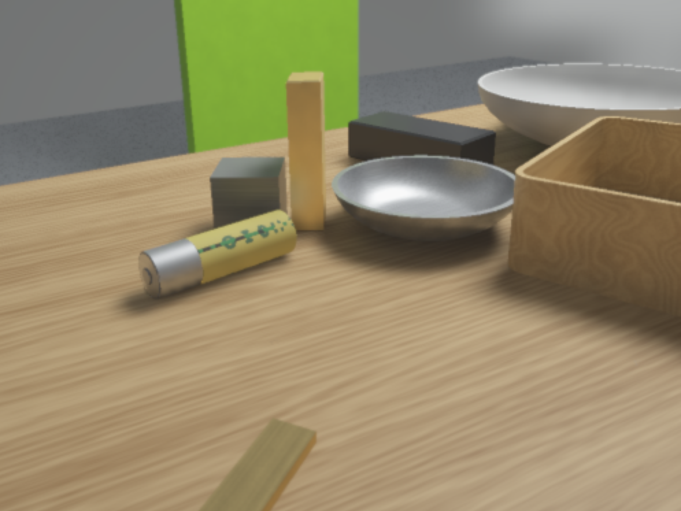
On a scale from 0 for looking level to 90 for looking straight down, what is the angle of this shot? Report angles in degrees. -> 25°
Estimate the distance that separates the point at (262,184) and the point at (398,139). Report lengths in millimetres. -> 134 millimeters
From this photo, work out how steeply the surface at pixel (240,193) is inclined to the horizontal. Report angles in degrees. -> 90°
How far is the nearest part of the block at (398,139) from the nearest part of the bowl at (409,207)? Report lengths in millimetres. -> 18 millimeters
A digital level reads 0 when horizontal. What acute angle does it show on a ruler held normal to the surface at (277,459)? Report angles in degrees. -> 90°
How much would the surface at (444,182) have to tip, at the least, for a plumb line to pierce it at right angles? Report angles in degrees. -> 43°
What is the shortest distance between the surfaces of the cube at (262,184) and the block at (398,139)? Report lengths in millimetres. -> 102 millimeters
